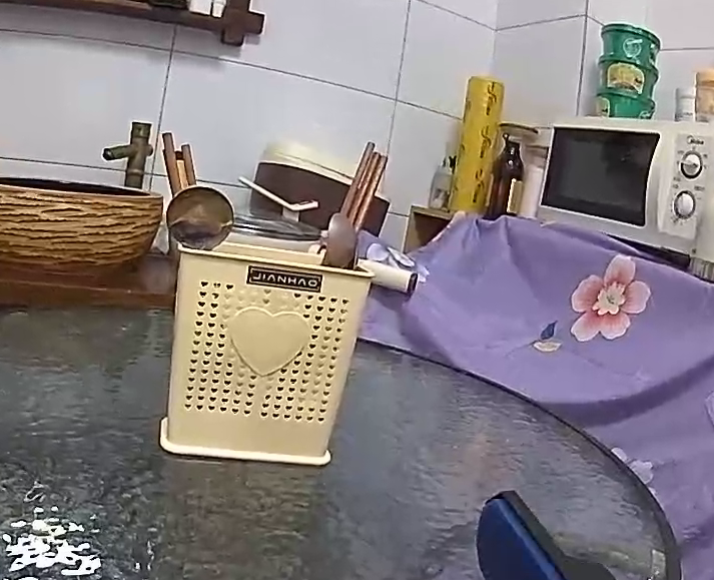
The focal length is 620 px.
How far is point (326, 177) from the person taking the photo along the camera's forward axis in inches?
50.12

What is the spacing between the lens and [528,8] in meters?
1.548

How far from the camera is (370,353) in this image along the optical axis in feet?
2.817

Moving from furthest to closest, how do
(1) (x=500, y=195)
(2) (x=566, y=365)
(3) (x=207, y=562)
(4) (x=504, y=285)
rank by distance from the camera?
(1) (x=500, y=195) → (4) (x=504, y=285) → (2) (x=566, y=365) → (3) (x=207, y=562)

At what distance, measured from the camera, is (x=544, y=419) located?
2.323 feet

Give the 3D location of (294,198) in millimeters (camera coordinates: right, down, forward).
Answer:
(-127, -191, 1275)

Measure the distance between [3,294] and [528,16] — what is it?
147.2 centimetres

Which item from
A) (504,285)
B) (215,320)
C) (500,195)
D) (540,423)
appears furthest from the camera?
(500,195)

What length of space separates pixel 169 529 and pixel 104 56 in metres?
1.222

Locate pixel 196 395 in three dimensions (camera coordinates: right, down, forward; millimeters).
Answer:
(-116, 77, 432)

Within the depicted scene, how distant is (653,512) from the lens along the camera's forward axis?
492 mm

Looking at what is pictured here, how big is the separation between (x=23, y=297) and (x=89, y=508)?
641 mm

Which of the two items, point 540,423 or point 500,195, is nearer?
point 540,423

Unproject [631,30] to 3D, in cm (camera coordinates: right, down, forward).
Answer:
(64.3, -57.8, 120.5)

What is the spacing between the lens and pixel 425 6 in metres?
1.570

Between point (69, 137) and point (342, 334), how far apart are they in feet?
3.554

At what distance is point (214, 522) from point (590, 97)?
1379 mm

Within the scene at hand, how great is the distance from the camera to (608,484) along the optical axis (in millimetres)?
540

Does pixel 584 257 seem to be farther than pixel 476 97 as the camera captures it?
No

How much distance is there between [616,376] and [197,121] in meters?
1.051

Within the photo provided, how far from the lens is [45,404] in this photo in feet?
1.520

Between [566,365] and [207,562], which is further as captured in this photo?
[566,365]

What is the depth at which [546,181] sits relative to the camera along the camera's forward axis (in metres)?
1.357
